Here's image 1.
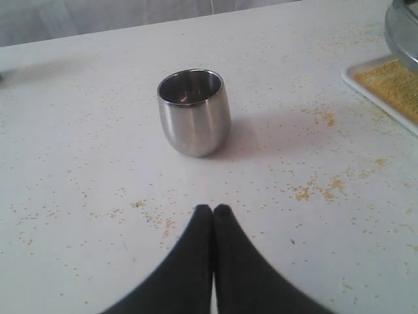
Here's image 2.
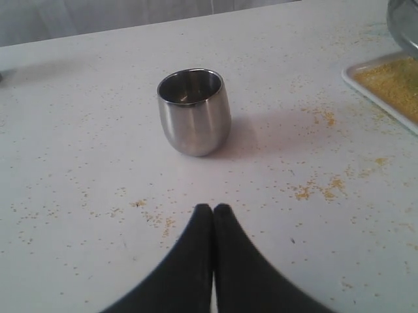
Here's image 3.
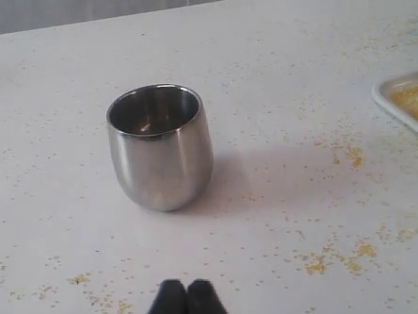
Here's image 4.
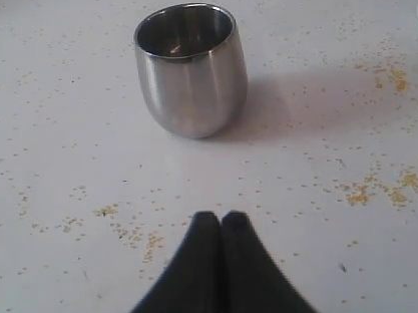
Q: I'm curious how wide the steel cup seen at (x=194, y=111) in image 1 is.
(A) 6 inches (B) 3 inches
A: (B) 3 inches
